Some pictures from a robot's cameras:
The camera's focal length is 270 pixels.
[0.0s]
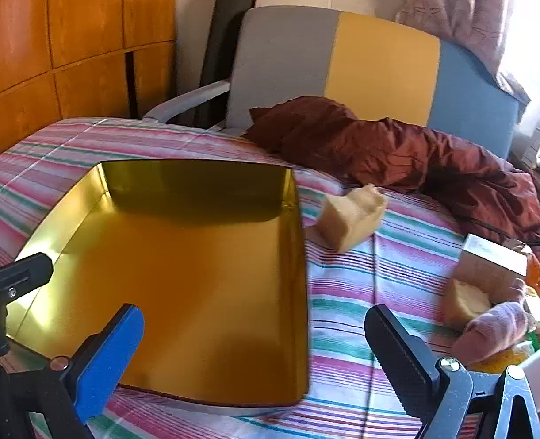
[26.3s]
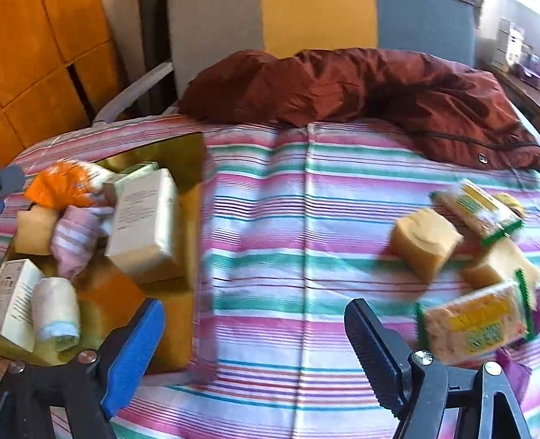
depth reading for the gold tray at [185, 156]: 32.9 cm.
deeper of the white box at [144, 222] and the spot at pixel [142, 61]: The spot at pixel [142, 61].
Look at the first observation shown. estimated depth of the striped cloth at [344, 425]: 15.6 cm.
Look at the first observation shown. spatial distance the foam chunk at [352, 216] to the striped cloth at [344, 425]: 20.5 cm.
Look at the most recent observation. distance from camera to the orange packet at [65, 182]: 25.8 cm.
